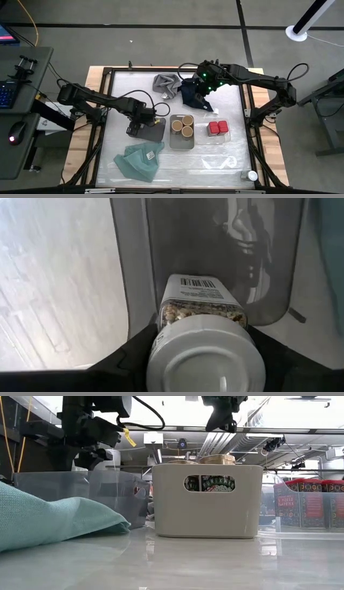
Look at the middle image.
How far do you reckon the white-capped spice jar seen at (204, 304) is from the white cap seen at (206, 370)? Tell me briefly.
approx 29 mm
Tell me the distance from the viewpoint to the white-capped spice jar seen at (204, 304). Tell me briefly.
I'd estimate 85 mm.
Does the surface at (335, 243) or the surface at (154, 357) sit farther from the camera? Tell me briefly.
The surface at (335, 243), it's more distant.
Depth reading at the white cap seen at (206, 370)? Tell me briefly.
66 mm, roughly.
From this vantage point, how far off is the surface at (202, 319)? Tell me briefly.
The camera is 70 mm from the surface at (202, 319).
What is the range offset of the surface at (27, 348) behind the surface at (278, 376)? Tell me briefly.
That's about 151 mm.
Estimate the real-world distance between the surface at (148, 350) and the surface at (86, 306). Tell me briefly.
I'd say 134 mm.
